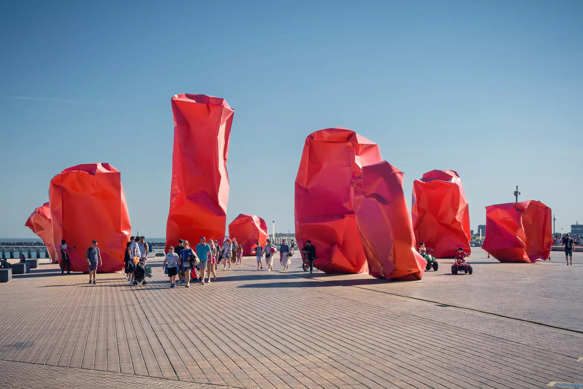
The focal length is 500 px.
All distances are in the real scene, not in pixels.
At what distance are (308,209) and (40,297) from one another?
10554 mm

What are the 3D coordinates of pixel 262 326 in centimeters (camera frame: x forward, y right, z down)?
(921, -54, 241)

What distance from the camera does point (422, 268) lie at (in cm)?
1733

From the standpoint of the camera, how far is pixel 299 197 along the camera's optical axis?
2112cm

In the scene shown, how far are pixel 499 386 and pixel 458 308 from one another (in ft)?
18.1

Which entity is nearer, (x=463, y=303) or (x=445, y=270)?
(x=463, y=303)

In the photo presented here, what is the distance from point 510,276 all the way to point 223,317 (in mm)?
13060

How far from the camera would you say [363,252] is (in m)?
20.5

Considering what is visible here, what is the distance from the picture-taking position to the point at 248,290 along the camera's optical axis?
1493 cm

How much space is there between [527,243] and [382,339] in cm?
2385

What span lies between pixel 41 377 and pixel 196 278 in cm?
1260

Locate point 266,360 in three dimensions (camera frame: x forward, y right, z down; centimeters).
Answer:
(678, -34, 223)

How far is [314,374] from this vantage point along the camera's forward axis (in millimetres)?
6113

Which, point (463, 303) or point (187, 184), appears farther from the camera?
point (187, 184)

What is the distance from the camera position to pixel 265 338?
26.8ft

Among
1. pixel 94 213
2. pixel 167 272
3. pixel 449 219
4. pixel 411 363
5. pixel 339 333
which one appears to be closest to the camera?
pixel 411 363

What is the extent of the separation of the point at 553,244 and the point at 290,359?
51.7m

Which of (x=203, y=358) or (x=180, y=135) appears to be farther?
(x=180, y=135)

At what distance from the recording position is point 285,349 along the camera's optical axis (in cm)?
741

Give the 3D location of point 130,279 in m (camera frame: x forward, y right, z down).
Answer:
(18.03, -5.77, 3.05)

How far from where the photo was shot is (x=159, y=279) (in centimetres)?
1894

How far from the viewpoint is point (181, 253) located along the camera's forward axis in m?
16.3

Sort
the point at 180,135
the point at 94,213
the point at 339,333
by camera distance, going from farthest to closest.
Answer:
the point at 180,135 > the point at 94,213 > the point at 339,333
